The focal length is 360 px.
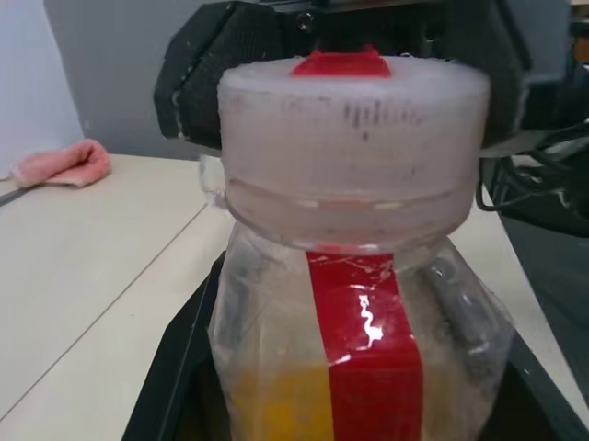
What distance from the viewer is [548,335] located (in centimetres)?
28.7

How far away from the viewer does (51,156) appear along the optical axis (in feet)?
1.829

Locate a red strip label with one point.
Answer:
(372, 367)

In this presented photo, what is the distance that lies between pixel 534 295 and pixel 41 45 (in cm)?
80.7

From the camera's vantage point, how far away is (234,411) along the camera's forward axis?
6.2 cm

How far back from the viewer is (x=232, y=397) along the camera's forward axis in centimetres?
6.1

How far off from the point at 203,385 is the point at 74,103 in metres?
0.799

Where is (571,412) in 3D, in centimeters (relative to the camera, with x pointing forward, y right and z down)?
(5.9, 4.5, 3.1)

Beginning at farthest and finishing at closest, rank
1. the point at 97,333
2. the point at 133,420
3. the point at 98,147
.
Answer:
the point at 98,147, the point at 97,333, the point at 133,420

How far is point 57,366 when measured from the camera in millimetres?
268

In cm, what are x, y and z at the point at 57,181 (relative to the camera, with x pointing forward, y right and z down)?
(54.6, -36.0, -6.1)

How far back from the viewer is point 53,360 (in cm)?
27.2

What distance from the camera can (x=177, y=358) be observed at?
0.062m

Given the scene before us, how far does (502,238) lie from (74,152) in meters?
0.621

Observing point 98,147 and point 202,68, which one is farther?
point 98,147

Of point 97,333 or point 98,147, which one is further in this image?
point 98,147

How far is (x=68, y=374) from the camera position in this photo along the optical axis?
26.1 centimetres
